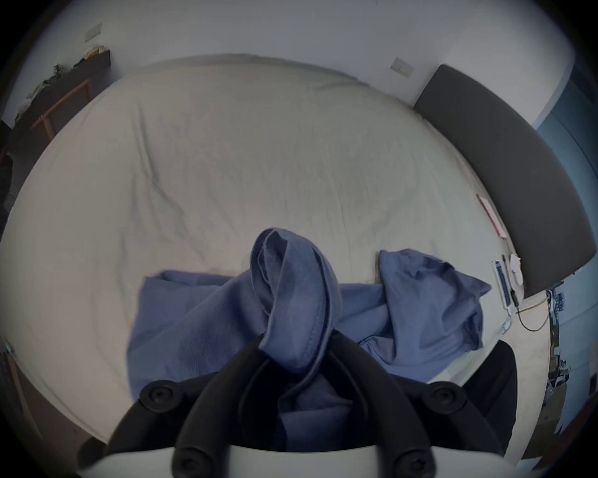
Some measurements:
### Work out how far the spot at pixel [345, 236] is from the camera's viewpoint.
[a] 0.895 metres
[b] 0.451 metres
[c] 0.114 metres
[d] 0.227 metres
d

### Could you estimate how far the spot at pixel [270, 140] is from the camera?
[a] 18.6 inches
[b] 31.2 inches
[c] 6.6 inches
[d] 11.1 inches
d

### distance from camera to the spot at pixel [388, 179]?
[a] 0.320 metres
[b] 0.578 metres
a

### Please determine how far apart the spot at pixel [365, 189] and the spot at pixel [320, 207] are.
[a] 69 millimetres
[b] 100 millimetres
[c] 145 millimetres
b

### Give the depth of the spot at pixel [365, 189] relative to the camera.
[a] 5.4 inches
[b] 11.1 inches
b

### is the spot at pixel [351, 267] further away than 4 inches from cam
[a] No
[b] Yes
b

